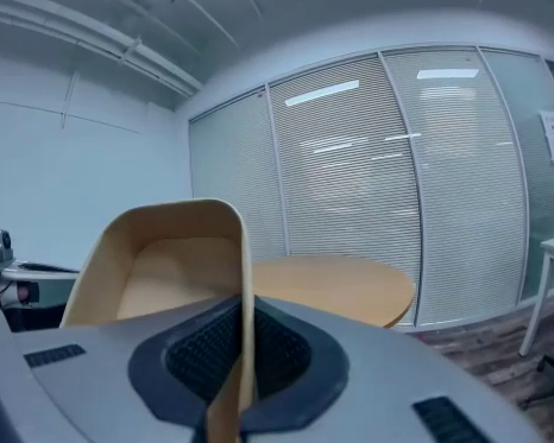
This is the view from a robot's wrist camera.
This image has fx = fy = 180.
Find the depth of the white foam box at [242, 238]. I don't see any white foam box in this image.
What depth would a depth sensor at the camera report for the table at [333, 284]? 0.81 meters or so.
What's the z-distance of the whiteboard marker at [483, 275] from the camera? I can't find the whiteboard marker in this picture.
